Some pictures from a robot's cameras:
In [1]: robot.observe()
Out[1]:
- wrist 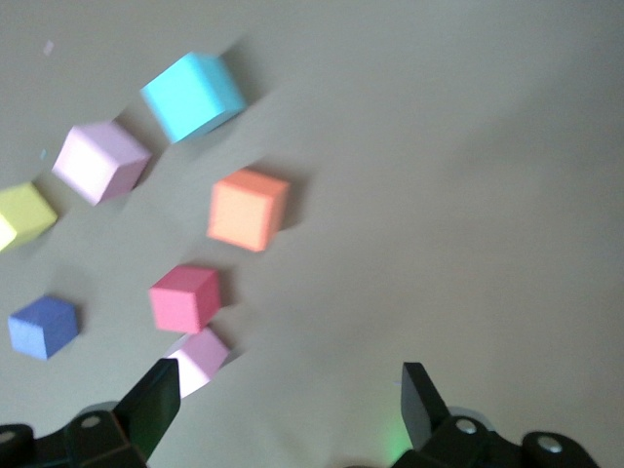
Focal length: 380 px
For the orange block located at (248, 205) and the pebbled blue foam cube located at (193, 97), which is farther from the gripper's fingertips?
The pebbled blue foam cube.
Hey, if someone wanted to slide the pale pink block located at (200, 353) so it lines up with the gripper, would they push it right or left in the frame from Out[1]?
Right.
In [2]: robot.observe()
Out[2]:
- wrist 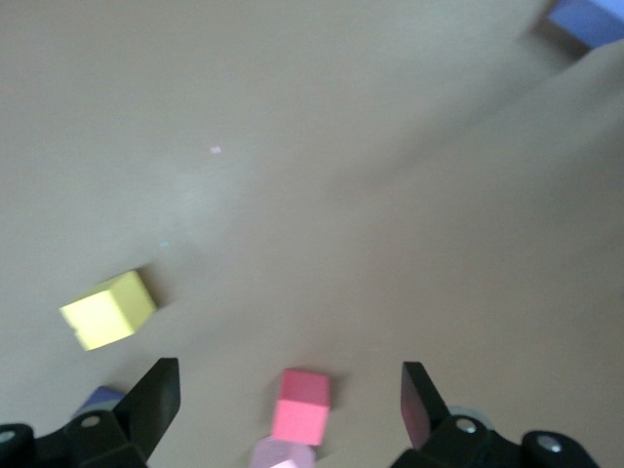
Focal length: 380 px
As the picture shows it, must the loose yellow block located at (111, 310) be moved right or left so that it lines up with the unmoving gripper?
Right.
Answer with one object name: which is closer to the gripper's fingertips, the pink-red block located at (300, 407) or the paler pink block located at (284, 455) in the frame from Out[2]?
The pink-red block.
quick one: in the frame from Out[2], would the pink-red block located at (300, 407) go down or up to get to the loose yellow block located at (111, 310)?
Up.
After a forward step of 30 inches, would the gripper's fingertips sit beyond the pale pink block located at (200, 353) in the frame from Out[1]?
Yes.
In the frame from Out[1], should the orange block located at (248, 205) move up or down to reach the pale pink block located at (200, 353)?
Down.
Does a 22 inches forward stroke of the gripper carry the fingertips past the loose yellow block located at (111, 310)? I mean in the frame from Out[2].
Yes.
